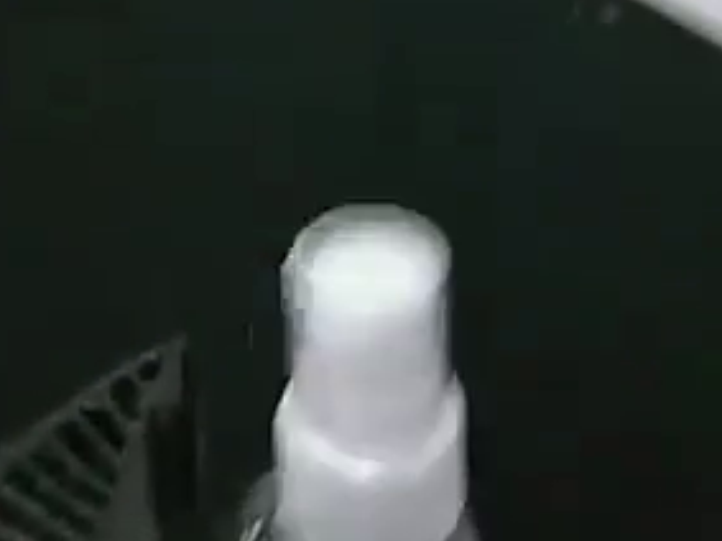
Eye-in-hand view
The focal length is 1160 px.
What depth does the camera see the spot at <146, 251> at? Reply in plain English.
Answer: About 32.3 centimeters.
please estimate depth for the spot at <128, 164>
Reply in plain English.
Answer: It's roughly 34.9 centimeters from the lens.
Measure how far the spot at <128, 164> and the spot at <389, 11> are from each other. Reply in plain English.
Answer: It comes to 12.2 centimeters.
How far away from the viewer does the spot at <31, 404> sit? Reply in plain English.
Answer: 28.4 centimeters.
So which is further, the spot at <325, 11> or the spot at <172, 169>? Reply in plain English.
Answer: The spot at <325, 11> is further.
